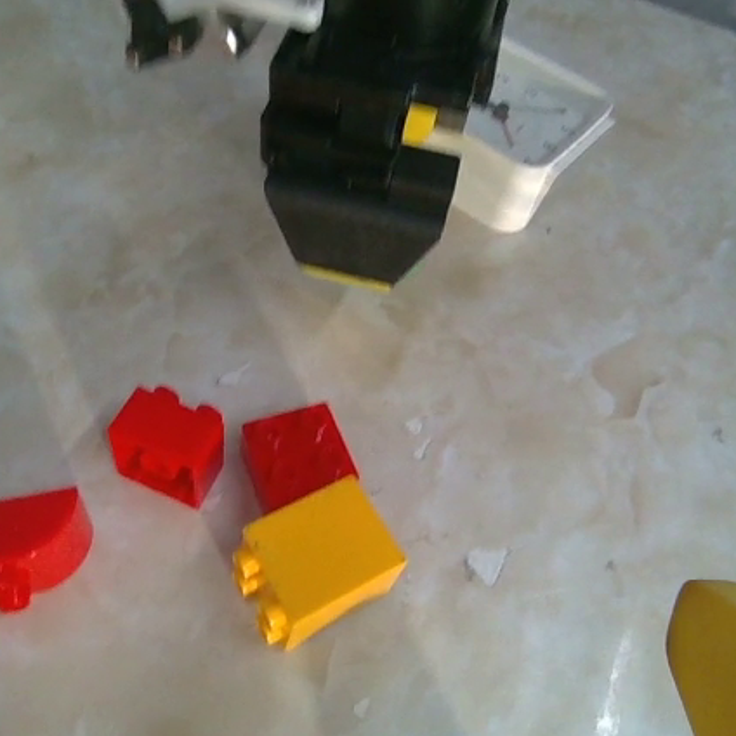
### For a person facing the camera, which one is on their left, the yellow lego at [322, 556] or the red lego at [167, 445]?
the yellow lego

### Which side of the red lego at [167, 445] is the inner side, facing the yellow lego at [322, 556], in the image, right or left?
right

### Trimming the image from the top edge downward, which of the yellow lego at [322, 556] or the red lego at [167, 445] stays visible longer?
the yellow lego

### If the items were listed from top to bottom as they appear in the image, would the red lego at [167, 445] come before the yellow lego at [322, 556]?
yes

